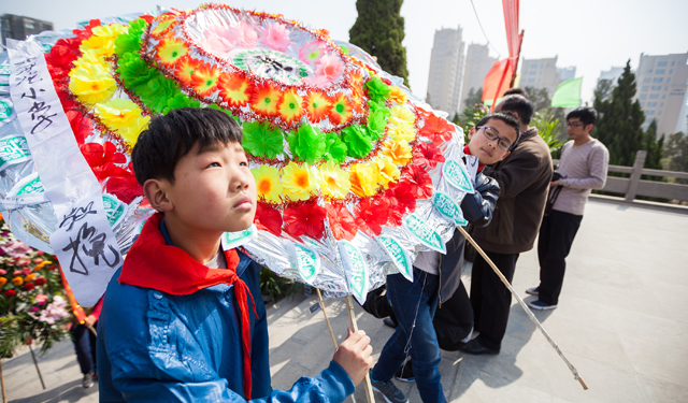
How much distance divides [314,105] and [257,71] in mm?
242

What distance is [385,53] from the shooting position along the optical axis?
743 centimetres

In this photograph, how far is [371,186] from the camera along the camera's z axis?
120cm

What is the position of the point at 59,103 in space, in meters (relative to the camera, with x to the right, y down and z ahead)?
(-0.84, -0.29, 1.00)

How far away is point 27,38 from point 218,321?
1230 millimetres

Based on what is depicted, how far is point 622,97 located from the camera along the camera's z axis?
47.4ft

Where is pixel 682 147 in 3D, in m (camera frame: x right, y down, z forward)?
(23.60, -3.75, 23.67)

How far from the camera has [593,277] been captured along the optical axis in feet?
14.2

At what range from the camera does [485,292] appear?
2.61 metres

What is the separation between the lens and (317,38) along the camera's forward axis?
1.51 meters

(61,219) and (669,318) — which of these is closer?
(61,219)

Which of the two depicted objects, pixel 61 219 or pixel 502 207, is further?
pixel 502 207

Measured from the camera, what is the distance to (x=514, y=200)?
2.49 m

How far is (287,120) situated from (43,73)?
0.76 m

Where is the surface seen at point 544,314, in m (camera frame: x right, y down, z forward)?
(1.99, 1.12, 3.37)

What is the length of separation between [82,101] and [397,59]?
7.31 metres

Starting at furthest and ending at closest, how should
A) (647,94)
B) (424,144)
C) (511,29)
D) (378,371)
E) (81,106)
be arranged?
(647,94) > (511,29) > (378,371) > (424,144) > (81,106)

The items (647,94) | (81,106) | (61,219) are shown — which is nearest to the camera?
(61,219)

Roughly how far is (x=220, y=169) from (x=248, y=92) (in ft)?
1.29

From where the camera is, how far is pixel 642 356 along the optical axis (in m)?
2.81

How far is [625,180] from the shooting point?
33.8 feet

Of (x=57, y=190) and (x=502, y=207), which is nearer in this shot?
(x=57, y=190)

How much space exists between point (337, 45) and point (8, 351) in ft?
7.21
